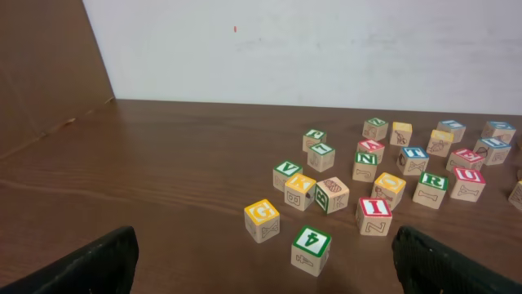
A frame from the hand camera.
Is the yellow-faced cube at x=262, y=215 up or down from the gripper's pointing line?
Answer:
down
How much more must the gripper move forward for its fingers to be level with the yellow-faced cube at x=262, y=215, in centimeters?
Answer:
15.6 cm
